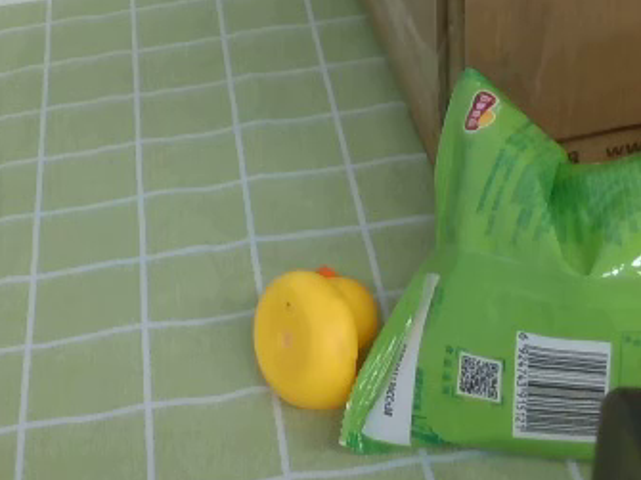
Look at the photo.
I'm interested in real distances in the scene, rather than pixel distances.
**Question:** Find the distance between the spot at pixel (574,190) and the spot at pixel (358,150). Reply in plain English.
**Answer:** About 17.8 cm apart.

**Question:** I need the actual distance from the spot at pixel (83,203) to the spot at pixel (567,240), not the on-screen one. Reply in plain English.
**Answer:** My estimate is 25.1 cm.

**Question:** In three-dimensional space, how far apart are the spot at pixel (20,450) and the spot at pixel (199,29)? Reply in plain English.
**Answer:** It's about 28.7 cm.

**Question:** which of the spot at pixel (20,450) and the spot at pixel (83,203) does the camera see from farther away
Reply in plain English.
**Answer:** It's the spot at pixel (83,203).

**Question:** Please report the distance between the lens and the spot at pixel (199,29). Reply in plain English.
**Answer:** Around 63.9 cm.

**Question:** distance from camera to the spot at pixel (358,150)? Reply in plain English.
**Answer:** Roughly 55.2 cm.

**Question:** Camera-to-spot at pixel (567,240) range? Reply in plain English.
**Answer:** About 38.2 cm from the camera.

